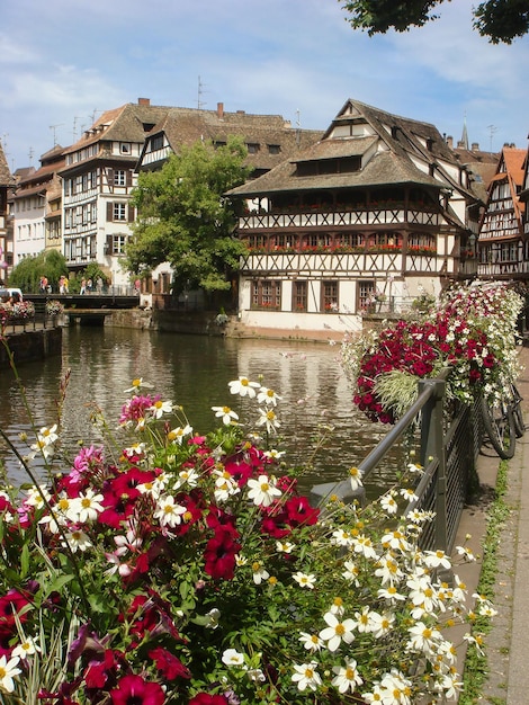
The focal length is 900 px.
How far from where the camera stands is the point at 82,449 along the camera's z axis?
9.56 feet

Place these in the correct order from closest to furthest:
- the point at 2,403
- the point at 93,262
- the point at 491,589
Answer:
the point at 491,589
the point at 2,403
the point at 93,262

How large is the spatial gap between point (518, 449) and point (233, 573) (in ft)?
27.3

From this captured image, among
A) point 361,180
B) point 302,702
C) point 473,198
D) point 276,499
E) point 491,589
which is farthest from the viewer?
point 473,198

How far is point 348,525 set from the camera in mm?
2883

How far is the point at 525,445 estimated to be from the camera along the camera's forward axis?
1048 centimetres

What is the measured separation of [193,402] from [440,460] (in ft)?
51.8

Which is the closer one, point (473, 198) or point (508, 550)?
point (508, 550)

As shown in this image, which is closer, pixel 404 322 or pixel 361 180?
pixel 404 322

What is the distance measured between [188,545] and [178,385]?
21839mm

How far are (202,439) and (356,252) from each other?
44568 mm

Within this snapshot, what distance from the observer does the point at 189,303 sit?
192 feet

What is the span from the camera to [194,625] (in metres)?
2.45

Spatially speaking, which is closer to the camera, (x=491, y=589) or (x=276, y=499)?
(x=276, y=499)

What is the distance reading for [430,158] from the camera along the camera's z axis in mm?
52781

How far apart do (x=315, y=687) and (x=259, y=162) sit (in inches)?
2320

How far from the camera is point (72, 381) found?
25.6m

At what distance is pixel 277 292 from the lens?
5031 cm

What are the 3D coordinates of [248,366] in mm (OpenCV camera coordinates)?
(-563, 485, 31031)

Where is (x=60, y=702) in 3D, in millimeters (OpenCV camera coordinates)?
(-450, 770, 1981)

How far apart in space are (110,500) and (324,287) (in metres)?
46.1

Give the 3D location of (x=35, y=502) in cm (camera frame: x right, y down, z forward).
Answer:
(-64, 42, 253)

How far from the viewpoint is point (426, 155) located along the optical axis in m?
52.3
